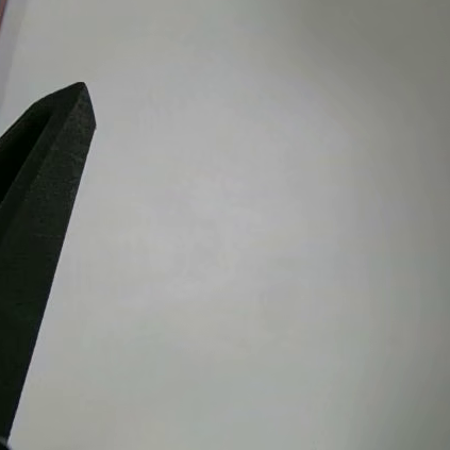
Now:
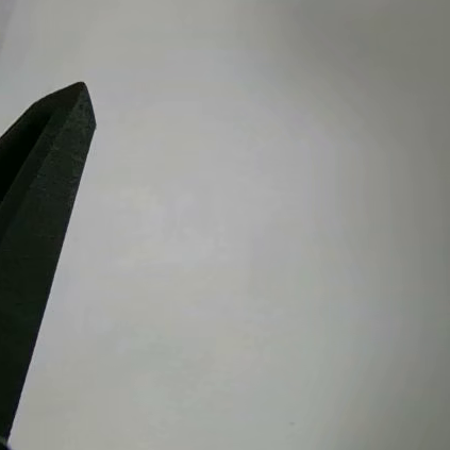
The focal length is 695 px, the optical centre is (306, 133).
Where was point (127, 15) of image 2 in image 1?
[122, 60]
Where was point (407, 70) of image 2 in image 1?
[404, 94]
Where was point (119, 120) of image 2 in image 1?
[123, 163]
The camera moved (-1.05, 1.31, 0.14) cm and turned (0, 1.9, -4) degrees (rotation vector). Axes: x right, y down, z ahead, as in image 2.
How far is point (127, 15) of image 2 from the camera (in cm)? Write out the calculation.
Same point in image 1: (122, 60)
Lens distortion: small
With the camera's turn undone = (122, 60) rotated by (0, -1.9, 4) degrees = (103, 46)
Shift in y = 46 − 15 = 31 px
Pixels from centre = 46 − 133 = -87 px
Depth = (focal length × move down − pixels from centre × move ahead) / shift = (695 × 1.31 − (-87) × 0.14) / 31 = (910.45 − (-12.18)) / 31 = 922.63 / 31 = 29.8 cm
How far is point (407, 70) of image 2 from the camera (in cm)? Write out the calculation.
Same point in image 1: (404, 94)
Lens distortion: small
With the camera's turn undone = (404, 94) rotated by (0, -1.9, 4) degrees = (383, 100)
Shift in y = 100 − 70 = 30 px
Pixels from centre = 100 − 133 = -33 px
Depth = (focal length × move down − pixels from centre × move ahead) / shift = (695 × 1.31 − (-33) × 0.14) / 30 = (910.45 − (-4.62)) / 30 = 915.07 / 30 = 30.5 cm
